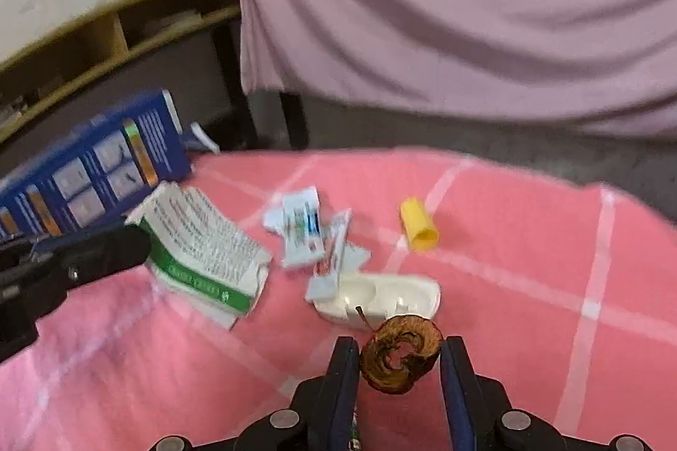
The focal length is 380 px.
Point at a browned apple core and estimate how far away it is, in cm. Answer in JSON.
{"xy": [401, 354], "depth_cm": 11.5}
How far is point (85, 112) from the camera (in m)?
0.793
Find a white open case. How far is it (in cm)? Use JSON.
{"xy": [379, 298], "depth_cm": 16.6}
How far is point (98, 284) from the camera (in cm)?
18.4
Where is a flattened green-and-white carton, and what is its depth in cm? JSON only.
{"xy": [206, 258], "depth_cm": 16.4}
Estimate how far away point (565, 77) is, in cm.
73.1
